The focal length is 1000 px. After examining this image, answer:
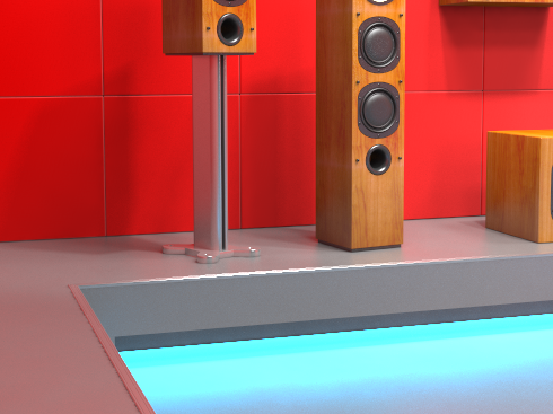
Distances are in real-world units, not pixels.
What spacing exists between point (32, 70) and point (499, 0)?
1.70 meters

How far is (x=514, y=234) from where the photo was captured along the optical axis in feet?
11.6

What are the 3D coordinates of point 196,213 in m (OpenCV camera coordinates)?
(-0.26, 0.02, 3.22)

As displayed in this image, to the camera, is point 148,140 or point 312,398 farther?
point 148,140

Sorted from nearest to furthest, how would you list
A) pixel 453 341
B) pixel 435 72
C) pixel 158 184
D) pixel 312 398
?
1. pixel 312 398
2. pixel 453 341
3. pixel 158 184
4. pixel 435 72

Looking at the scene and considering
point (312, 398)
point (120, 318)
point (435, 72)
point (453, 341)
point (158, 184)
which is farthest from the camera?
point (435, 72)

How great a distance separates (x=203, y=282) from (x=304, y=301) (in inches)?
12.4

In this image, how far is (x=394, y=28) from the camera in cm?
322

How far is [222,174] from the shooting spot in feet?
10.3

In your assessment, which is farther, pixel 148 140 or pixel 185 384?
pixel 148 140

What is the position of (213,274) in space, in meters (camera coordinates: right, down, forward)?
(-0.18, 0.19, 2.89)

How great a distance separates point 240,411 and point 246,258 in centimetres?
73

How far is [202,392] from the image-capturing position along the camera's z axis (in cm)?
265

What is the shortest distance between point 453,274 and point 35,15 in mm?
1640

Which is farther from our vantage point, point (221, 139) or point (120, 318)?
point (221, 139)

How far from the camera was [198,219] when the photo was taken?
321 centimetres

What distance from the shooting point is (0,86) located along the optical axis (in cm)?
337

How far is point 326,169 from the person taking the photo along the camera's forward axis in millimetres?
3345

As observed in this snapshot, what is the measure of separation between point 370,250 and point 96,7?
126 centimetres

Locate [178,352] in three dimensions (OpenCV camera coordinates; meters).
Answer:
(-0.29, 0.43, 3.01)

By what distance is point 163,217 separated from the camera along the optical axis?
361cm

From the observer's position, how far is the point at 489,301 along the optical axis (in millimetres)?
3171

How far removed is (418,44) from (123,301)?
1.68m
